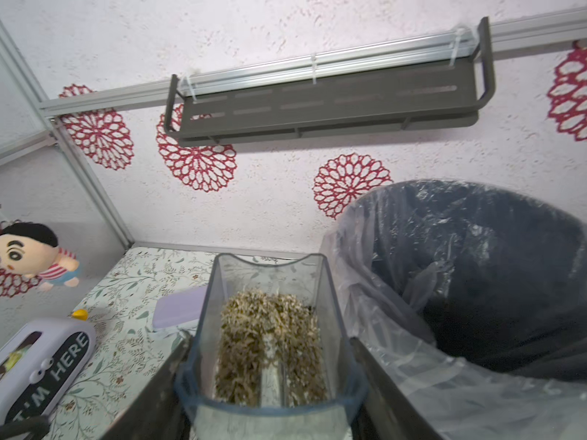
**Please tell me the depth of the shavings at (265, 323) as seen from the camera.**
12 centimeters

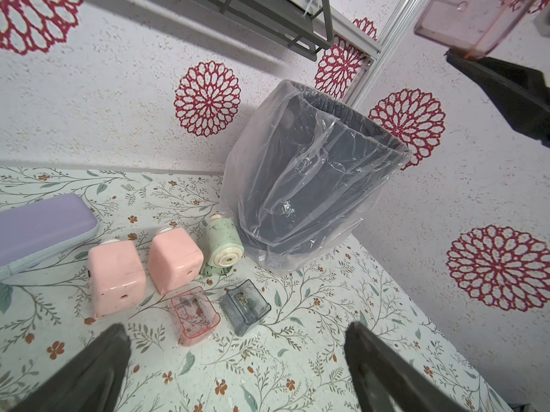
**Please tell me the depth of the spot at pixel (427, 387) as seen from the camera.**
7 centimeters

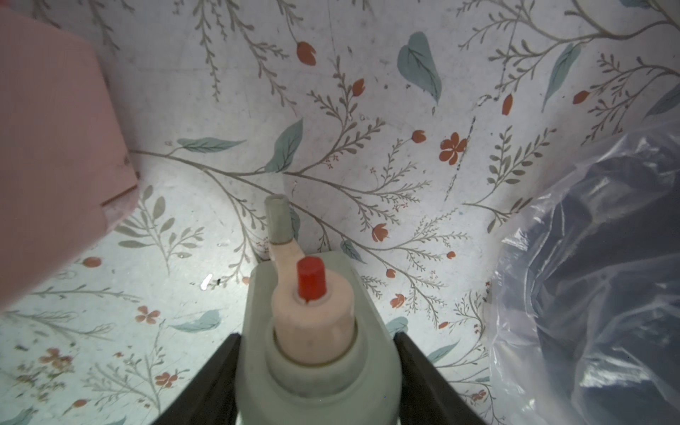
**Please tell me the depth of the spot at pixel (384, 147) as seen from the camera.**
13 centimeters

